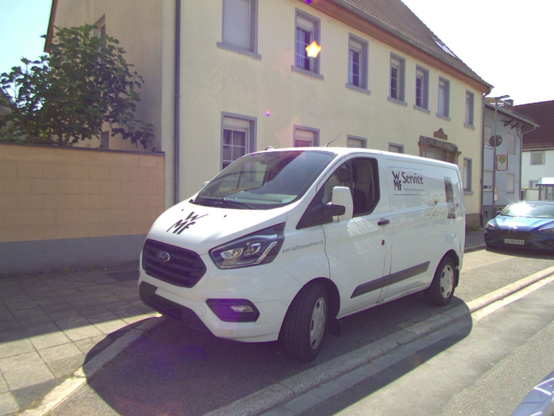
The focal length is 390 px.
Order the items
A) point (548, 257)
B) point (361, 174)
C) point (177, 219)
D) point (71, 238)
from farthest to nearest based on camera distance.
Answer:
point (548, 257) → point (71, 238) → point (361, 174) → point (177, 219)

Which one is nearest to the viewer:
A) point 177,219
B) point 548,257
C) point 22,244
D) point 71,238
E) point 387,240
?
point 177,219

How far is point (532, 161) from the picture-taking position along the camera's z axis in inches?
1530

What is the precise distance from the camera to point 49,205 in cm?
614

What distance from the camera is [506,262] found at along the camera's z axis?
372 inches

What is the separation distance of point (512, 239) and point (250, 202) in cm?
1040

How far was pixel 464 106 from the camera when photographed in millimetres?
18182

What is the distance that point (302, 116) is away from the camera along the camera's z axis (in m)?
10.5

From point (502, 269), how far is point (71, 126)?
8.67 m

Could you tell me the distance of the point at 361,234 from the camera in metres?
3.96

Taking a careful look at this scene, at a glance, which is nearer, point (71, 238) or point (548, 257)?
point (71, 238)

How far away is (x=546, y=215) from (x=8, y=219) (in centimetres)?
1342

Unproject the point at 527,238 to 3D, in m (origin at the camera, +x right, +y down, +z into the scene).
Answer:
(6.74, 0.78, 11.45)

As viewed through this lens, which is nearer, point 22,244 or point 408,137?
point 22,244

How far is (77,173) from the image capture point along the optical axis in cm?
641

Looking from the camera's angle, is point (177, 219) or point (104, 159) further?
point (104, 159)

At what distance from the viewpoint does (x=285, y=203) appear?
3.47m

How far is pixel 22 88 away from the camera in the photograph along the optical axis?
5994 mm

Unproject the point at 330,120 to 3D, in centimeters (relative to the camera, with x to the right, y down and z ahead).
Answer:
(152, -244, 1135)

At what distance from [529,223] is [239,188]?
1015 cm

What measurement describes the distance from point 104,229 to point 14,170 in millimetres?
1751

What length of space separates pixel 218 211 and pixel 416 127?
13.0 metres

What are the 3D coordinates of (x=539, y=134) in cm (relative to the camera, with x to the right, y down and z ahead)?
(2410, -656, 3889)
